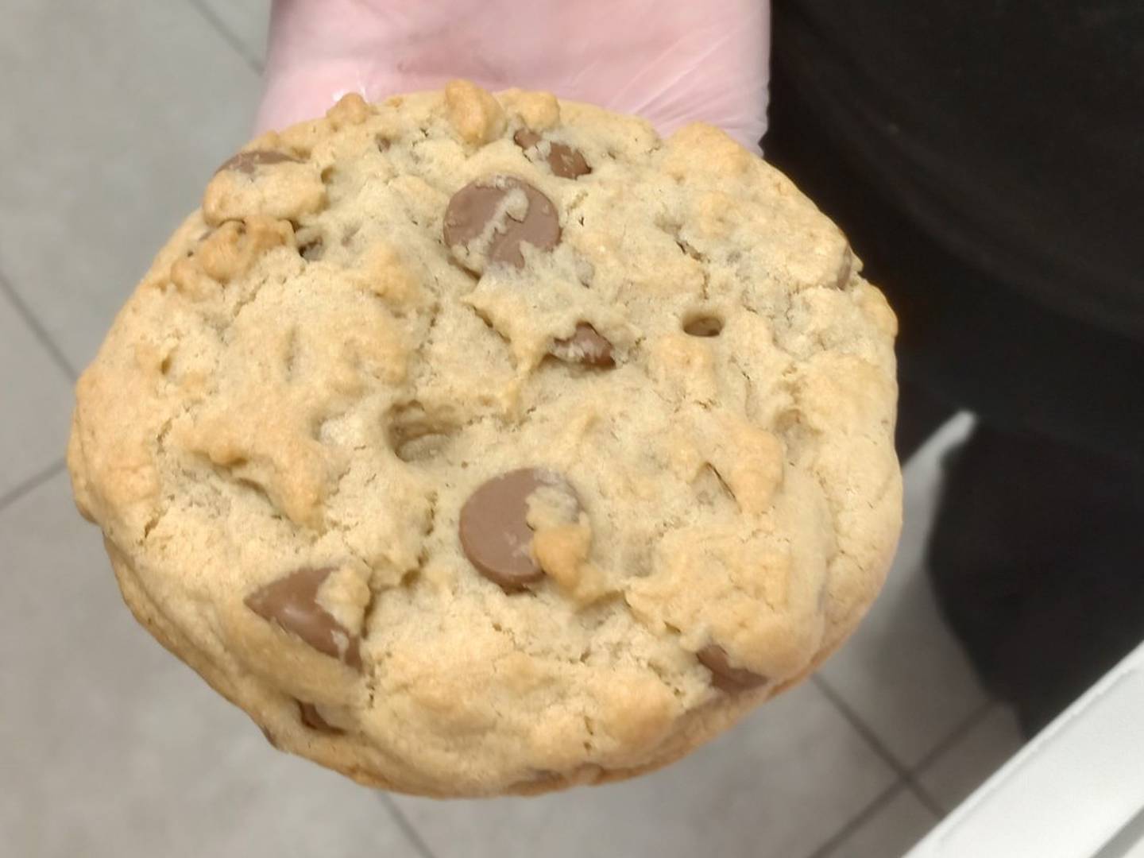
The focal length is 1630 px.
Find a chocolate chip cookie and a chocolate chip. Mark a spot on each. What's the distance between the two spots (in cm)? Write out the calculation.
Chocolate chip cookie: pixel (498, 442), depth ~ 20.3 cm
Chocolate chip: pixel (504, 527), depth ~ 19.6 cm
Offset across the image ~ 1.0 cm
Depth offset = 20.3 - 19.6 = 0.7 cm
Distance = sqrt(offset across the image**2 + depth offset**2) = sqrt(1.0**2 + 0.7**2) = 1.2 cm
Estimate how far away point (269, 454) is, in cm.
19.7
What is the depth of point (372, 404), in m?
0.20
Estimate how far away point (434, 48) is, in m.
0.27
